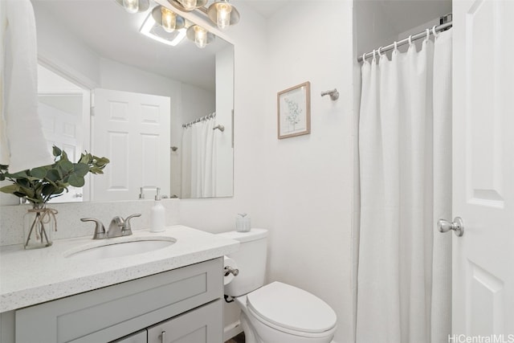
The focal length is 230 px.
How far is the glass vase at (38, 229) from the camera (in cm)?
82.6
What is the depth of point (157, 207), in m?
1.11
